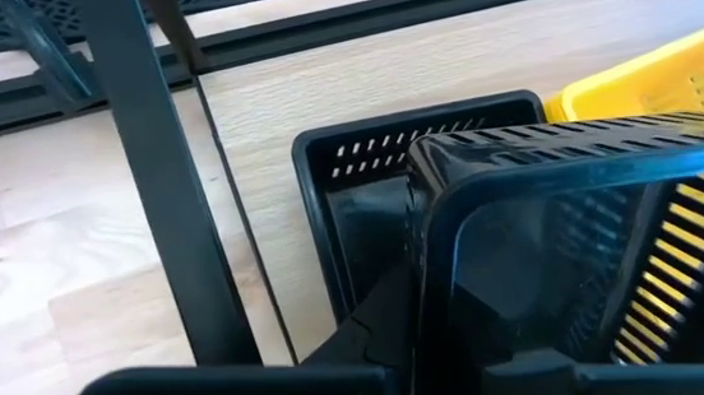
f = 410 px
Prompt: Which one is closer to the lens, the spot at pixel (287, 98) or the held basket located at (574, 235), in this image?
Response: The held basket located at (574, 235) is nearer.

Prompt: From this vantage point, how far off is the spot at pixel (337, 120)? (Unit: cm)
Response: 24.4 cm.

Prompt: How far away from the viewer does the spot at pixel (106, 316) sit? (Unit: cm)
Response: 23.1 cm or so.

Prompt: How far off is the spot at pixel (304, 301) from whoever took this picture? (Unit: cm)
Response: It's 22.7 cm away.

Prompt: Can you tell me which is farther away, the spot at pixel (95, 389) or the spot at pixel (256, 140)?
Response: The spot at pixel (256, 140) sits farther back.

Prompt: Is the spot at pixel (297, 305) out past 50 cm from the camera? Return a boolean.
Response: false

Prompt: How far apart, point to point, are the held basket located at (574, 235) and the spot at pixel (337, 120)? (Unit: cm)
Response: Approximately 15.1 cm.

